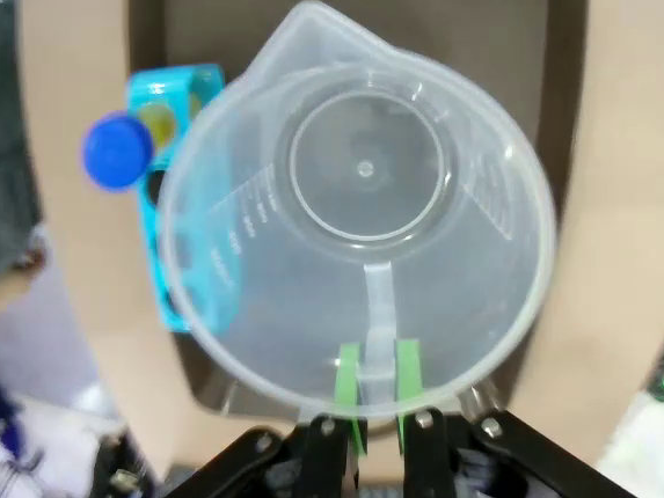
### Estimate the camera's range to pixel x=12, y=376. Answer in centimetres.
185.7 centimetres

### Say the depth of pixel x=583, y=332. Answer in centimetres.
33.2 centimetres

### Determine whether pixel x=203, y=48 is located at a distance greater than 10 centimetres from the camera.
Yes

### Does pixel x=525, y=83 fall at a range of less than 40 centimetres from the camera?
Yes

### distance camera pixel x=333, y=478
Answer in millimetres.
84 millimetres

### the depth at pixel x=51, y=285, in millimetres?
1507 millimetres

